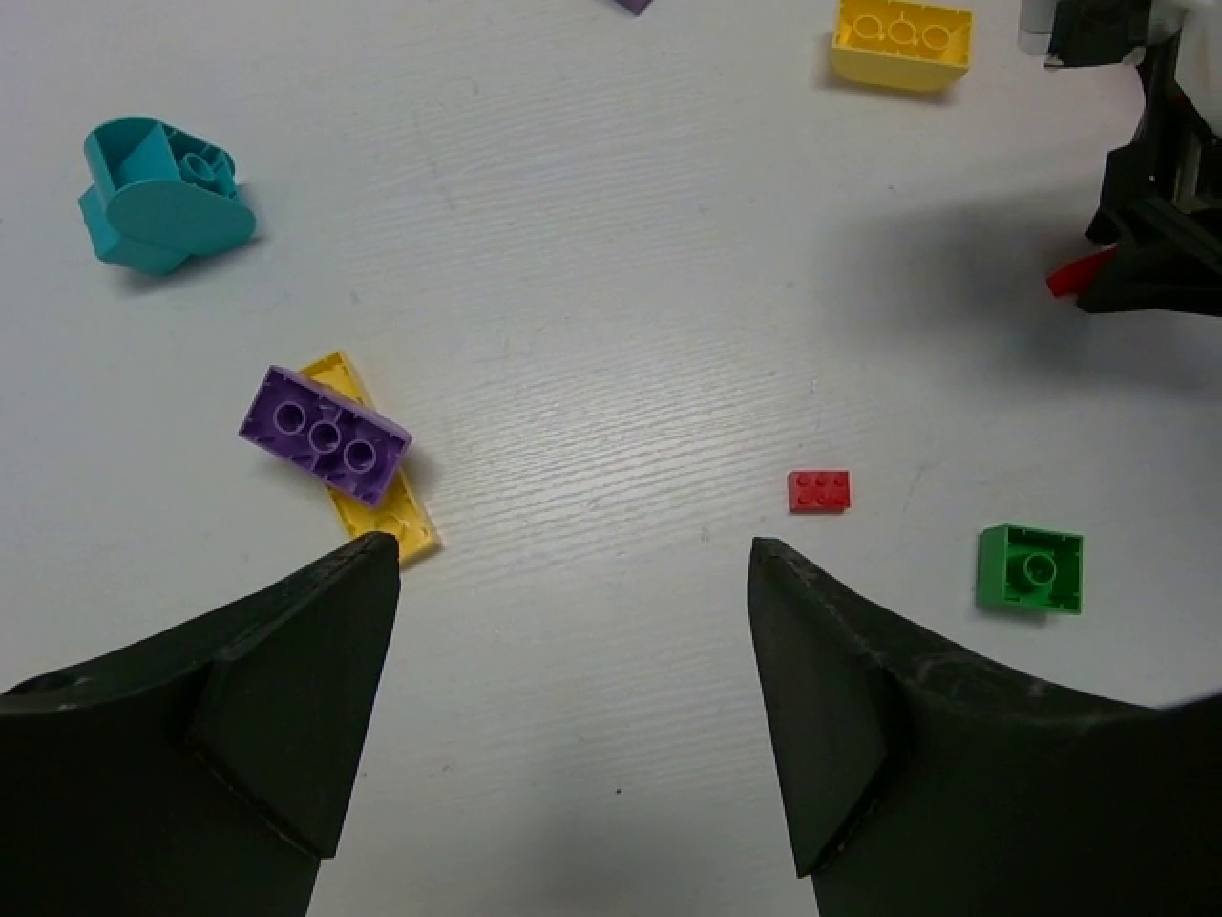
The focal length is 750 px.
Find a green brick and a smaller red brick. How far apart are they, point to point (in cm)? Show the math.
Green brick: pixel (1032, 570), depth ≈ 30.8 cm
Smaller red brick: pixel (820, 493), depth ≈ 31.6 cm
Difference in the image plane ≈ 9.2 cm
Depth difference = 31.6 - 30.8 = 0.8 cm
Total distance = √(difference in the image plane² + depth difference²) = √(9.2² + 0.8²) = 9.2 cm
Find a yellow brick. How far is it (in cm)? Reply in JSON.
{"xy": [902, 37], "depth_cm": 35.1}
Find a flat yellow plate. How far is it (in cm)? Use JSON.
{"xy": [390, 511], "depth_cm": 31.6}
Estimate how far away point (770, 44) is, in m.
0.369
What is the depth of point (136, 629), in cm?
31.4
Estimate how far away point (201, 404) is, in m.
0.334
